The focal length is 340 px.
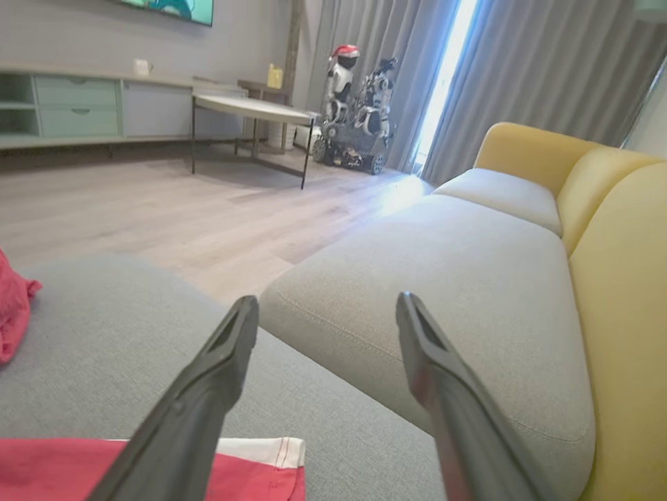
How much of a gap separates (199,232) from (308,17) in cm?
293.0

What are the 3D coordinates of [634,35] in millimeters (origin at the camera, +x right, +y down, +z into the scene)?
(2266, -1616, 2644)

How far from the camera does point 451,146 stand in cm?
346.5

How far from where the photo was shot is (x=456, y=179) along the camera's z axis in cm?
192.2

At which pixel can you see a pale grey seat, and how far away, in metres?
[454, 264], 0.764 metres

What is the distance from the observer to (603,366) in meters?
0.568

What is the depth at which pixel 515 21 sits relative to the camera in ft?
9.827

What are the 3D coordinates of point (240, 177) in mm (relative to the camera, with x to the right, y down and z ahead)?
(-635, -493, 2366)

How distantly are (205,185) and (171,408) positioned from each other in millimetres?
2162

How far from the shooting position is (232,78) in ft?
9.853

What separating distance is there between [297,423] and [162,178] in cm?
205.9

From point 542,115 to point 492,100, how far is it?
1.456 ft

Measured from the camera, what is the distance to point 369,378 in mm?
500

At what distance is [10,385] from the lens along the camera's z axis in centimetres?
27.8

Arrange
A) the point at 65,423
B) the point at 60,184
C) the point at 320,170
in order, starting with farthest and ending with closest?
1. the point at 320,170
2. the point at 60,184
3. the point at 65,423

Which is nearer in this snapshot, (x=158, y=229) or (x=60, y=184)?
(x=158, y=229)

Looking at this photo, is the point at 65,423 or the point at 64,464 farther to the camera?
the point at 65,423

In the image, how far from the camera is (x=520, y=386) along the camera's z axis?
0.472 m
